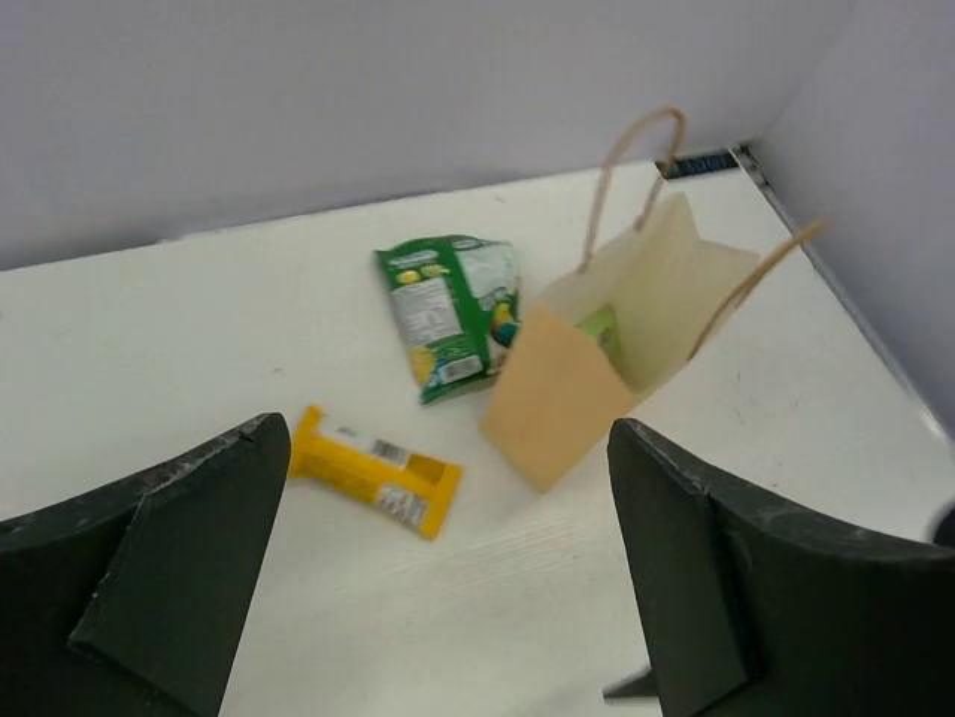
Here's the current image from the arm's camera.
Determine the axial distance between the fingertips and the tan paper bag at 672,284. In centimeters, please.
23.2 cm

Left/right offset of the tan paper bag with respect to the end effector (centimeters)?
right: 15.3 cm

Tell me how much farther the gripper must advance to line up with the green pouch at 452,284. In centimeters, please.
32.2 cm

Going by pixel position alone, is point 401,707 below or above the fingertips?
below

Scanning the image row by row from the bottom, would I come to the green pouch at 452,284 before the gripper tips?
no

